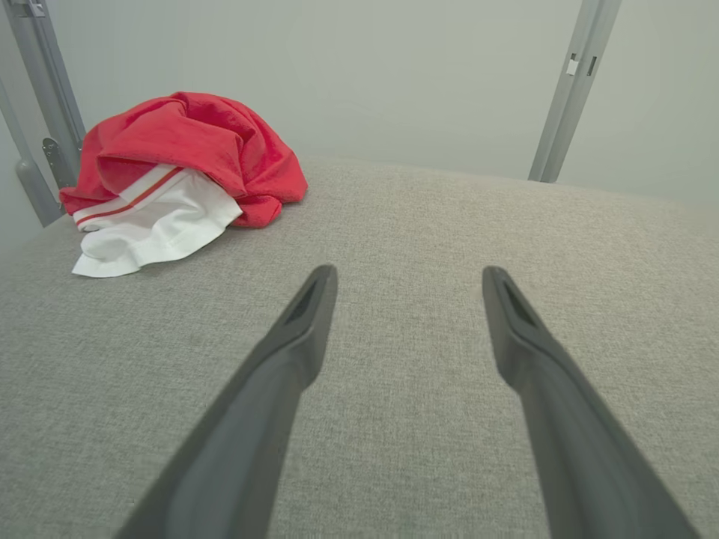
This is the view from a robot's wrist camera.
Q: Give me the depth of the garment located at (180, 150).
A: 24.4 centimetres.
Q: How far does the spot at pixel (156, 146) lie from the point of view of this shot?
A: 24.1 centimetres.
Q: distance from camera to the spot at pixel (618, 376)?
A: 19.9 centimetres.
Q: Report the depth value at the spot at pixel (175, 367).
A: 20.2 centimetres.
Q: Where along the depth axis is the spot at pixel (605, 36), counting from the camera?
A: 58.1 centimetres.
